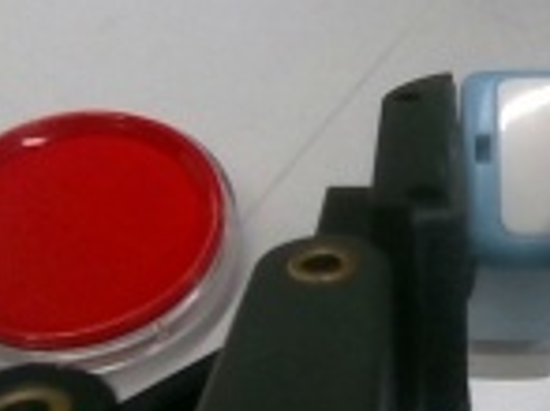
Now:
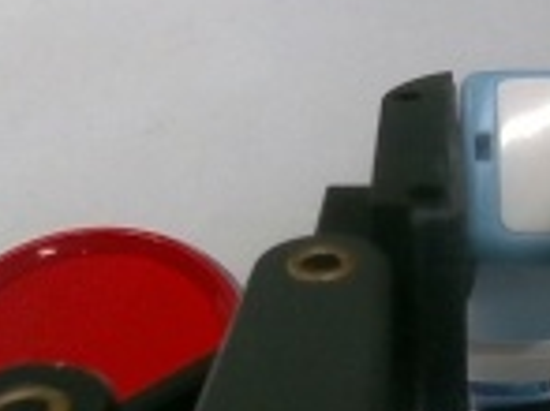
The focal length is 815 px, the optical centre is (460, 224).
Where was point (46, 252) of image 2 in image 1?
[28, 140]
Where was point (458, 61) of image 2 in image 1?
out of view
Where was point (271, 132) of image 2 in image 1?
[219, 18]
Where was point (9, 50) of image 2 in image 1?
out of view
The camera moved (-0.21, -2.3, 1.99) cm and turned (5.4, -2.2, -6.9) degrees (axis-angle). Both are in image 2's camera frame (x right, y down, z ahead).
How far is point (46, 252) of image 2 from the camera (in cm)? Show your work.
Same point in image 1: (28, 140)
Lens distortion: small
Without the rotation = (28, 140) rotated by (-5.4, 2.2, 6.9) degrees = (79, 170)
Shift in y = 170 - 252 = -82 px
Pixels from centre = 170 - 224 = -54 px
Depth = (focal length * move down - pixels from centre * move ahead) / shift = (815 * (-2.3) - (-54) * 1.99) / (-82) = (-1874.5 - (-107.46)) / (-82) = -1767.04 / (-82) = 21.5 cm
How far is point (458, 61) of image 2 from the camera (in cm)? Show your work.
Same point in image 1: out of view, so can't triangulate
Estimated depth ≈ 32.1 cm
